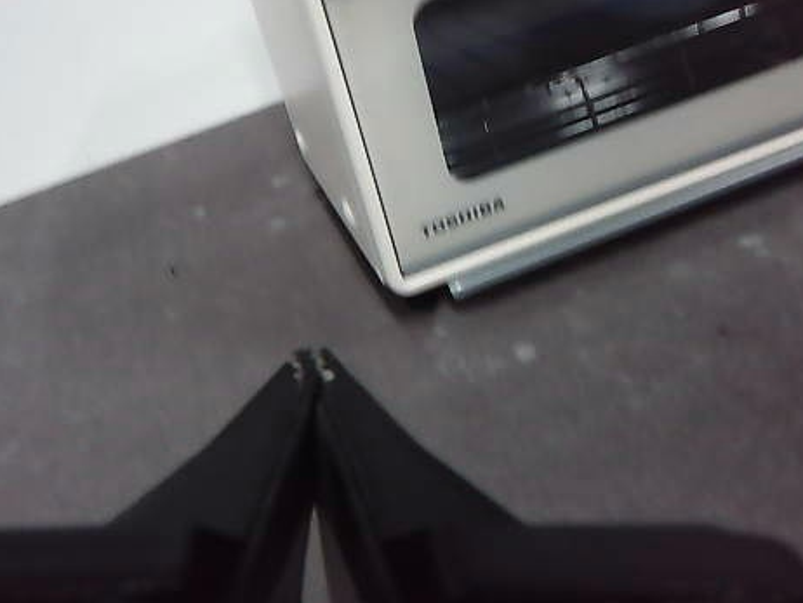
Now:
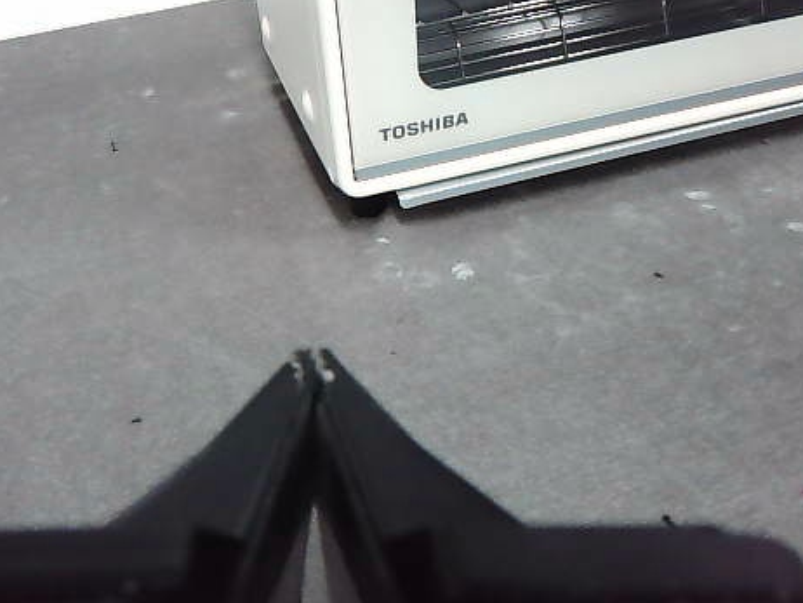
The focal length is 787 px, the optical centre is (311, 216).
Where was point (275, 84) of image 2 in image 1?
[316, 189]
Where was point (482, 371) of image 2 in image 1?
[558, 455]
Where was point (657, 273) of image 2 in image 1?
[722, 329]
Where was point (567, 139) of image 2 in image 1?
[607, 207]
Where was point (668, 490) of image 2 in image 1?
hidden
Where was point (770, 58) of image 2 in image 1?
[798, 96]
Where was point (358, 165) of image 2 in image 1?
[405, 263]
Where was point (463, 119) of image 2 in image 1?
[499, 204]
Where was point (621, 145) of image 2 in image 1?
[663, 203]
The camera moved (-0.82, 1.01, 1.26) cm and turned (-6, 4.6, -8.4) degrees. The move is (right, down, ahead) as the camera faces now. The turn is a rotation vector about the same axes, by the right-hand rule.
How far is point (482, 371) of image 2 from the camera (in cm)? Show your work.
Match in image 1: (558, 455)
Lens distortion: small
Without the rotation = (558, 455) rotated by (6, -4.6, 8.4) degrees = (455, 391)
Parallax in x = 455 - 482 = -27 px
Pixels from centre = 455 - 311 = 144 px
Depth = (focal length * move right - pixels from centre * move ahead) / parallax = (787 * (-0.82) - 144 * 1.26) / (-27) = (-645.34 - 181.44) / (-27) = -826.78 / (-27) = 30.6 cm
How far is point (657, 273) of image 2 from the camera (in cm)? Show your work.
Match in image 1: (722, 329)
Lens distortion: small
Without the rotation = (722, 329) rotated by (6, -4.6, 8.4) degrees = (626, 295)
Parallax in x = 626 - 657 = -31 px
Pixels from centre = 626 - 311 = 315 px
Depth = (focal length * move right - pixels from centre * move ahead) / parallax = (787 * (-0.82) - 315 * 1.26) / (-31) = (-645.34 - 396.9) / (-31) = -1042.24 / (-31) = 33.6 cm
